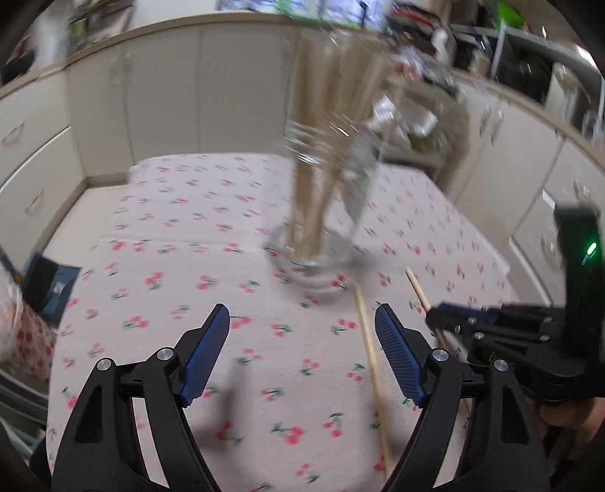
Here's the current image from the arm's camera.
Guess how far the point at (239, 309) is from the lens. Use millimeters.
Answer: around 163 millimeters
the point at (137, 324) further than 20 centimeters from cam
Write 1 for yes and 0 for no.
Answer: 0
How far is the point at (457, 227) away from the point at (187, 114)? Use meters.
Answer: around 1.02 meters
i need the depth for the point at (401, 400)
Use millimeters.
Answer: around 126 millimeters
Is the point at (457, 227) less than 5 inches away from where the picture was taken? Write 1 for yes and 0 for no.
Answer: 0
